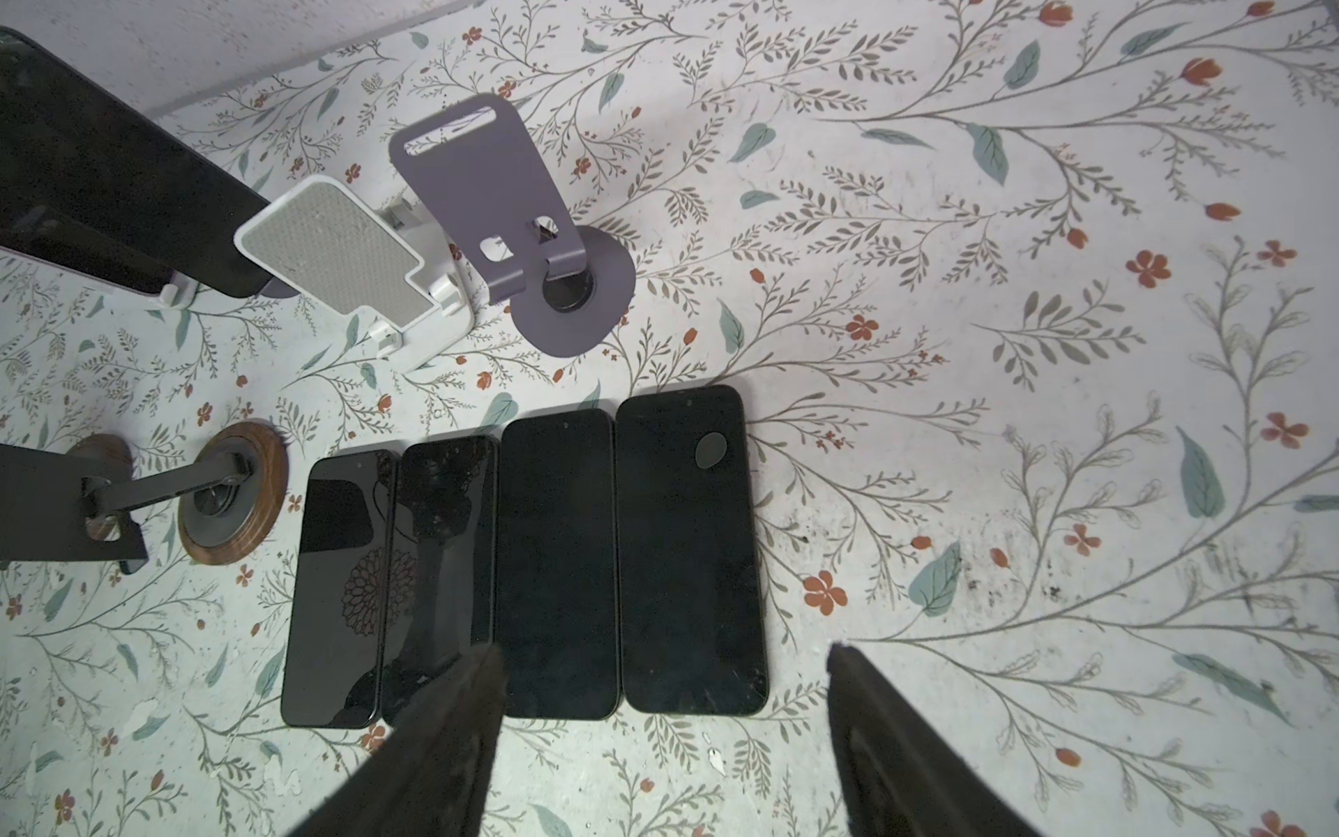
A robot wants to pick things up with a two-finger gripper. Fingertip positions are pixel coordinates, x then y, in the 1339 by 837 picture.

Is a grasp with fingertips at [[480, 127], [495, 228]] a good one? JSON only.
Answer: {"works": true}

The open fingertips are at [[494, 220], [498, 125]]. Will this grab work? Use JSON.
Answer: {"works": true}

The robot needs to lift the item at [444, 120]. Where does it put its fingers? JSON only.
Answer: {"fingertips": [[416, 218], [557, 151]]}

